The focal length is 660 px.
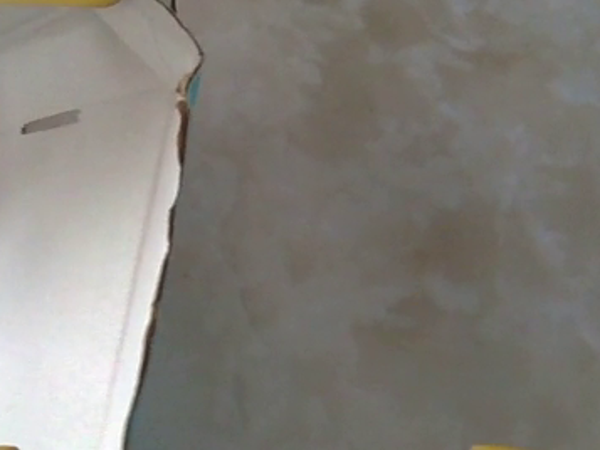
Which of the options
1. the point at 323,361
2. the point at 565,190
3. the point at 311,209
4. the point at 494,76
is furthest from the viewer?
the point at 494,76

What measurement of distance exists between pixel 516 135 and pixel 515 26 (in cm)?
7.2

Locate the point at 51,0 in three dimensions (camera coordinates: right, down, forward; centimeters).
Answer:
(-4.7, -4.3, 12.3)

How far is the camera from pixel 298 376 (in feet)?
0.90

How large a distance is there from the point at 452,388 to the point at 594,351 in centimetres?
6.7

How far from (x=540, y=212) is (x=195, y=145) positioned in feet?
0.55

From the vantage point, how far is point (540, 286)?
0.31m

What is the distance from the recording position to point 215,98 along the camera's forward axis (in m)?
0.33

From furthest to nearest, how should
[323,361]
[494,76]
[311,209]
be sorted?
[494,76], [311,209], [323,361]

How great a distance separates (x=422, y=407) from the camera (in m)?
0.28

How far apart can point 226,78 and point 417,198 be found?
113 millimetres

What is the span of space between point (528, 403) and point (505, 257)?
0.07 m

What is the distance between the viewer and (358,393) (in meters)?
0.28

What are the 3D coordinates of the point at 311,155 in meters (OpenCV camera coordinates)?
(0.005, -0.034, 0.322)

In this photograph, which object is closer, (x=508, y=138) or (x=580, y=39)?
(x=508, y=138)

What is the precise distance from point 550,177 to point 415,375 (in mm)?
125

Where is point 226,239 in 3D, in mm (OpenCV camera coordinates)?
(-34, 6, 297)

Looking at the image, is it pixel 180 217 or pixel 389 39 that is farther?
pixel 389 39

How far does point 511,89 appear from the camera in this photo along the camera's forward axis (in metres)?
0.35

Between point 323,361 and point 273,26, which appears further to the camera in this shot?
point 273,26

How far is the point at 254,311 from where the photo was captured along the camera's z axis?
0.935 feet

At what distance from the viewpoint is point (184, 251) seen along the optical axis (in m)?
0.29

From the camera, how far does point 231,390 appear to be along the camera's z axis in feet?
0.88
